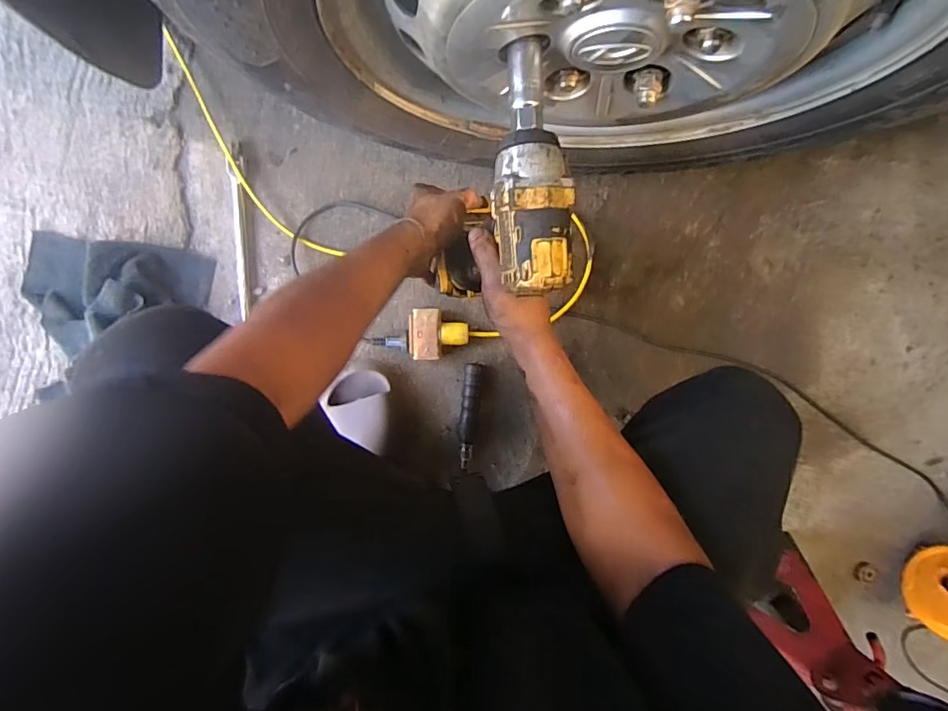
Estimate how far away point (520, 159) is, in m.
0.421
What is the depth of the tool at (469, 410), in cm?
76.9
